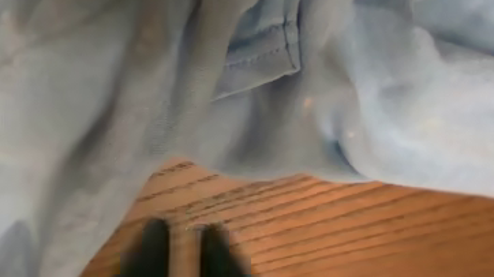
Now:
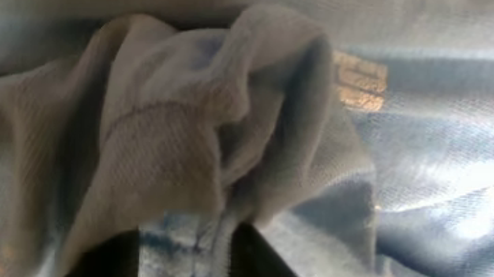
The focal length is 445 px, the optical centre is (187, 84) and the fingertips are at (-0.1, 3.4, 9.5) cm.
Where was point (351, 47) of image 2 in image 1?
out of view
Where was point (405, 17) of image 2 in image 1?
out of view
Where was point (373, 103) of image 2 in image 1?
out of view
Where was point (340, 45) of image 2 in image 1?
out of view
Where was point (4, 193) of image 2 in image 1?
out of view
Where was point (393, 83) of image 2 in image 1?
out of view
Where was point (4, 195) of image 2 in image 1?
[139, 0]
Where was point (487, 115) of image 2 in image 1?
out of view
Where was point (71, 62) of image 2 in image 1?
out of view
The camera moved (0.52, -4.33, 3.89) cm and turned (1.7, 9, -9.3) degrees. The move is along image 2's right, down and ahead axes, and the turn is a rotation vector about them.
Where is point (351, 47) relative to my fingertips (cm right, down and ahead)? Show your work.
Same point in image 1: out of view, so can't triangulate
Estimated depth ≈ 9.3 cm
Right of the camera = (x - centre x) × depth / focal length = (351 - 187) × 9.3 / 445 = 3.4 cm
Down from the camera = (y - centre y) × depth / focal length = (47 - 84) × 9.3 / 445 = -0.8 cm
Offset = (right, down, depth) - fingertips = (3.4, -0.8, 9.3) - (-0.1, 3.4, 9.5) = (3.5, -4.2, -0.2) cm
Would closing now pinch that exact spot? no
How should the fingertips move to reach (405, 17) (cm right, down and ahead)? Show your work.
Same point in image 1: out of view, so can't triangulate
Estimated depth ≈ 8.4 cm
Right of the camera = (x - centre x) × depth / focal length = (405 - 187) × 8.4 / 445 = 4.1 cm
Down from the camera = (y - centre y) × depth / focal length = (17 - 84) × 8.4 / 445 = -1.3 cm
Offset = (right, down, depth) - fingertips = (4.1, -1.3, 8.4) - (-0.1, 3.4, 9.5) = (4.2, -4.7, -1.1) cm
Would closing now pinch that exact spot? no
